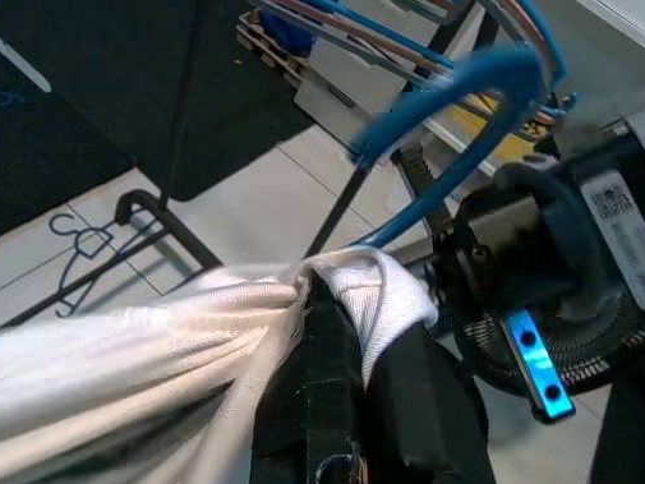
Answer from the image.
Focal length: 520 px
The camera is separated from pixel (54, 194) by 39.7 in.
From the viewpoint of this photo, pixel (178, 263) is 41.7 in away.
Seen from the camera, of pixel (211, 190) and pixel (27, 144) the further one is pixel (211, 190).
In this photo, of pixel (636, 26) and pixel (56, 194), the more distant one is pixel (636, 26).
